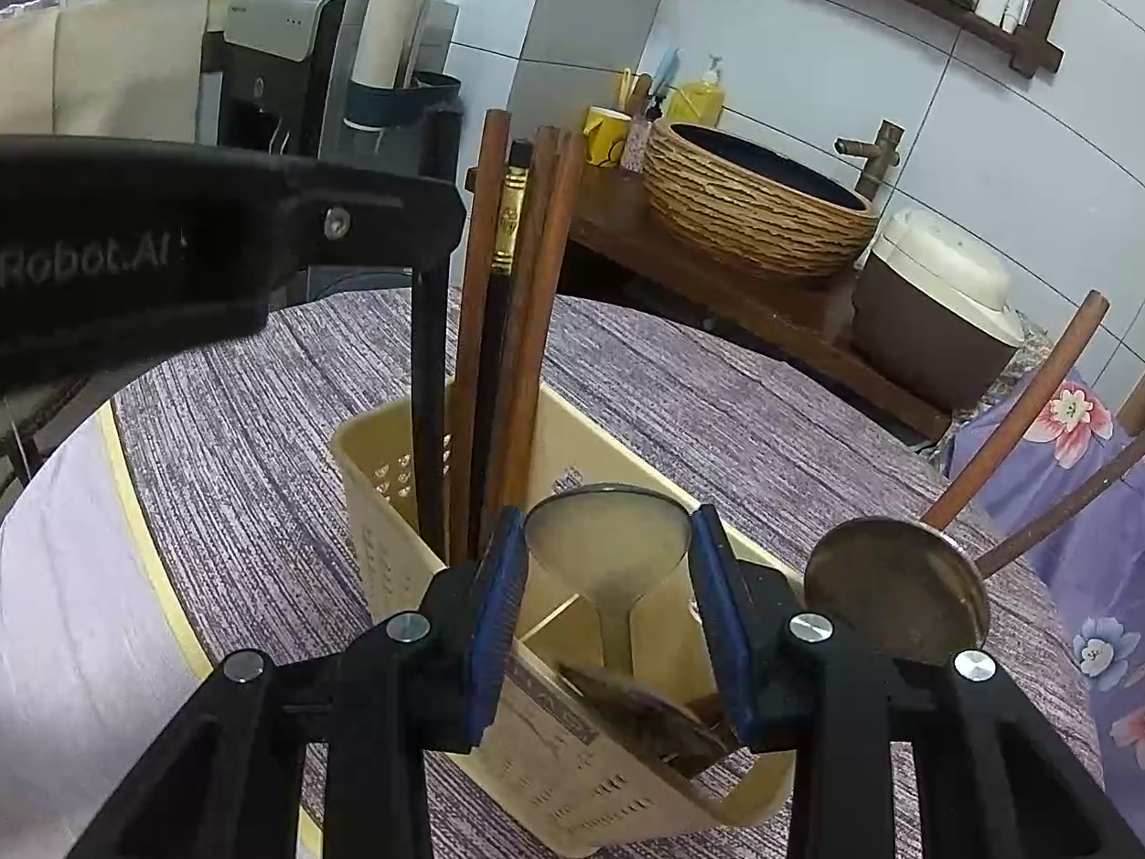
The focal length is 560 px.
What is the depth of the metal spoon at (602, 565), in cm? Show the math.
Actual size ≈ 3.1 cm
Edge pixels: (524, 527), (653, 590)
Apparent size = sqrt((653 - 524)^2 + (590 - 527)^2) = 144 px
Distance = focal length * actual size / apparent size = 560 * 3.1 / 144 = 12.1 cm
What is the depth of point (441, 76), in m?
0.806
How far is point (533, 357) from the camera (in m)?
0.175
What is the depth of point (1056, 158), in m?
0.740
